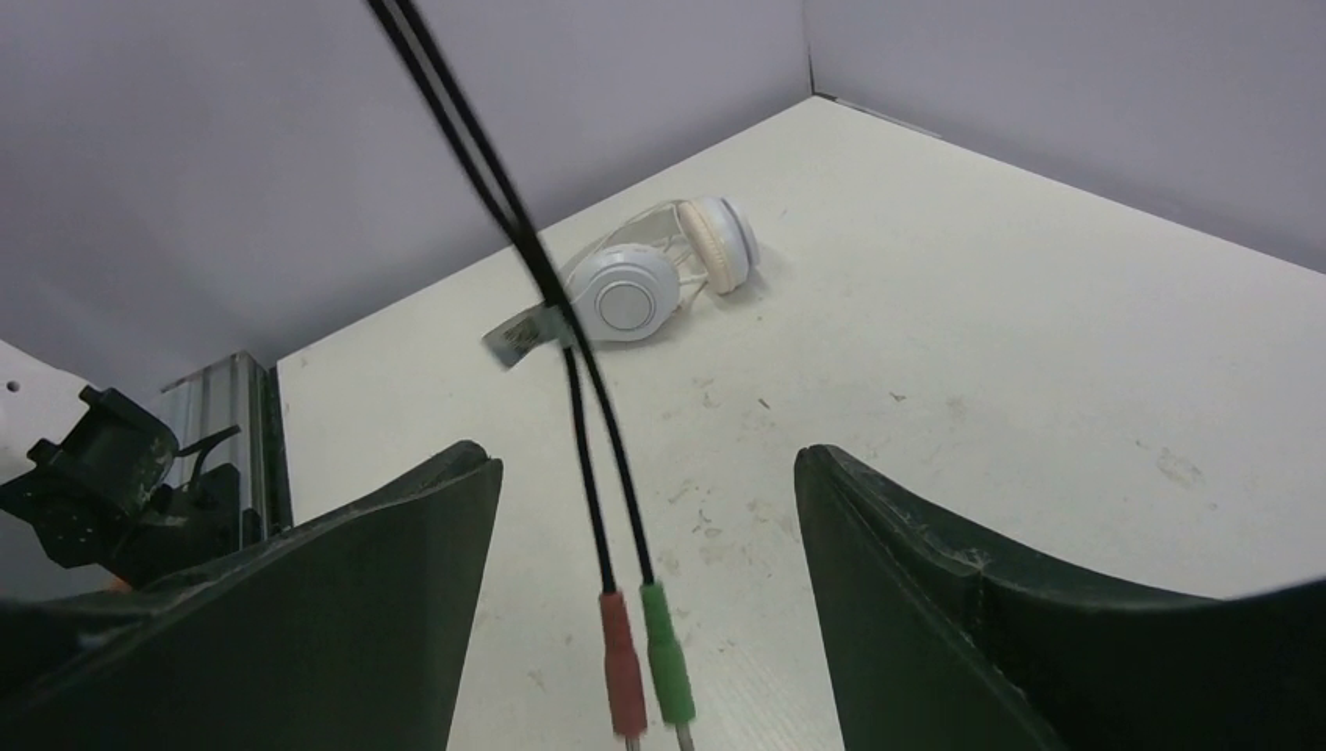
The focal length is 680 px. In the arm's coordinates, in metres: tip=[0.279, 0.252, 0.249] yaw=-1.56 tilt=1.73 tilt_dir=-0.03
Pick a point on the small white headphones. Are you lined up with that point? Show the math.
Small white headphones: at (623, 277)
Spot straight below the gripper: below the image
Error right in the image ~ -0.065 m
Error up in the image ~ 0.356 m
Image right, in the arm's axes = (cos(yaw), sin(yaw)) = (cos(-1.56), sin(-1.56)) = (0.011, -1.000)
Image up, in the arm's axes = (-sin(yaw), cos(yaw)) = (1.000, 0.011)
Move = error right * image right + error up * image up = -0.065 * (0.011, -1.000) + 0.356 * (1.000, 0.011) = (0.355, 0.069) m
Target = tip + move = (0.279, 0.252) + (0.355, 0.069) = (0.634, 0.321) m
Distance to move = sqrt(0.355**2 + 0.069**2) = 0.362 m
Lined up (within 0.02 m)? 0.362 >= 0.02, so no
